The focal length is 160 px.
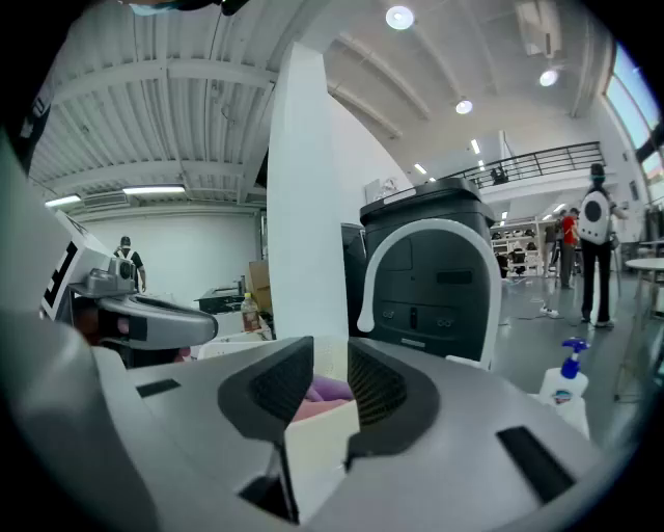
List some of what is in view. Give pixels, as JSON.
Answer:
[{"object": "purple towel", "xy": [332, 389]}, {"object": "pink towel", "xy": [312, 408]}]

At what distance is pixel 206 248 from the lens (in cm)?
302.6

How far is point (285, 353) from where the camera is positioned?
0.074 metres

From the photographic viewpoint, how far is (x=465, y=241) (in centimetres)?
42.0

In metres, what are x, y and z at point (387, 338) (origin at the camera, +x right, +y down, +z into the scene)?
(0.241, 0.331, 0.636)

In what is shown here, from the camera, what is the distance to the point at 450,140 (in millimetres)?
3529

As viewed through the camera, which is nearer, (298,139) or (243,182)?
(298,139)

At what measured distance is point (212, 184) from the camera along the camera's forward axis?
256.9cm

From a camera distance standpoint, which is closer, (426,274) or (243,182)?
(426,274)

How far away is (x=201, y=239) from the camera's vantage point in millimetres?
2967

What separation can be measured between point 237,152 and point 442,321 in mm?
3057

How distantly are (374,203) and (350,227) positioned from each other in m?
0.465

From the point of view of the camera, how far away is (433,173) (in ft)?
14.484

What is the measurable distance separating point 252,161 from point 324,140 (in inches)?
80.42

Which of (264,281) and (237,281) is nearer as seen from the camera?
(264,281)

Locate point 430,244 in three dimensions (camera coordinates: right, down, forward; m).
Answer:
(0.341, -0.066, 0.499)

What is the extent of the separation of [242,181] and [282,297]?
2.869m

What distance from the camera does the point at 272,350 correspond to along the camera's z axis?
73 millimetres
